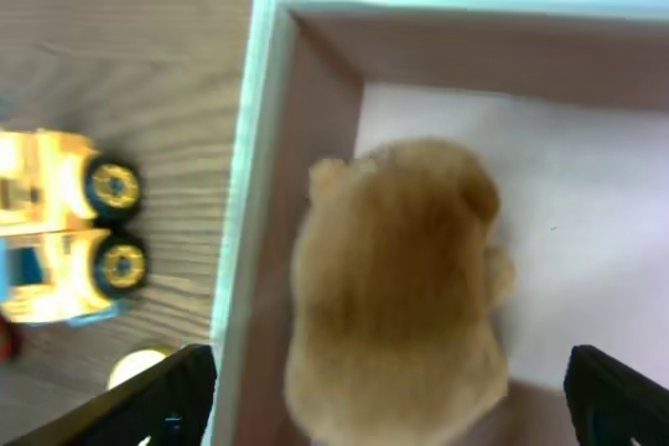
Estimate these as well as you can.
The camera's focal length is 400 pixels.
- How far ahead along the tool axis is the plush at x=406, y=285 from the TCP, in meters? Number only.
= 0.03
